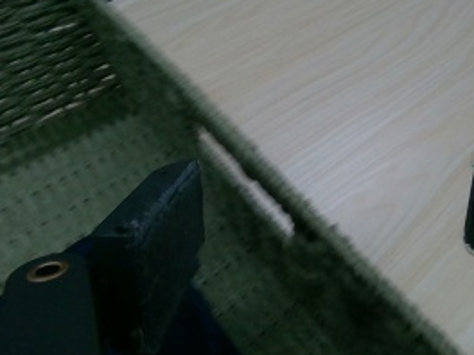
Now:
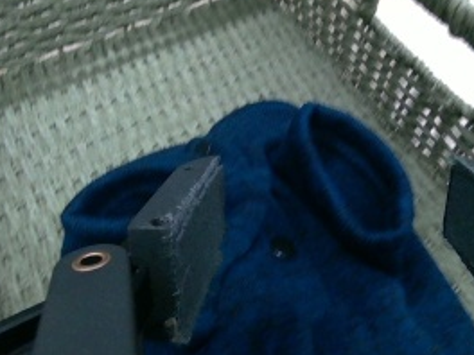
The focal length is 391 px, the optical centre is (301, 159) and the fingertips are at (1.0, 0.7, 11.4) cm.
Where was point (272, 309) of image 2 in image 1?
out of view
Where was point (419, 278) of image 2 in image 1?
out of view
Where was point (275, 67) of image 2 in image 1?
[129, 181]
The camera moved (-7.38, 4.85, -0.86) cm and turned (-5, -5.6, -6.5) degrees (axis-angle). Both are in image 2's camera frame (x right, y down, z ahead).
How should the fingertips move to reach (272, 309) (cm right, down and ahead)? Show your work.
Match in image 1: out of view, so can't triangulate
Estimated depth: about 16.9 cm
Right of the camera = (x - centre x) * depth / focal length = (272 - 301) * 16.9 / 391 = -1.3 cm
Down from the camera = (y - centre y) * depth / focal length = (309 - 159) * 16.9 / 391 = 6.5 cm
Offset = (right, down, depth) - fingertips = (-1.3, 6.5, 16.9) - (1.0, 0.7, 11.4) = (-2.3, 5.8, 5.5) cm
Between the fingers? no
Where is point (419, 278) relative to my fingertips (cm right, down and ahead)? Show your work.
Match in image 1: out of view, so can't triangulate
Estimated depth: about 18.8 cm
Right of the camera = (x - centre x) * depth / focal length = (419 - 301) * 18.8 / 391 = 5.7 cm
Down from the camera = (y - centre y) * depth / focal length = (278 - 159) * 18.8 / 391 = 5.7 cm
Offset = (right, down, depth) - fingertips = (5.7, 5.7, 18.8) - (1.0, 0.7, 11.4) = (4.7, 5.0, 7.4) cm
Between the fingers? no
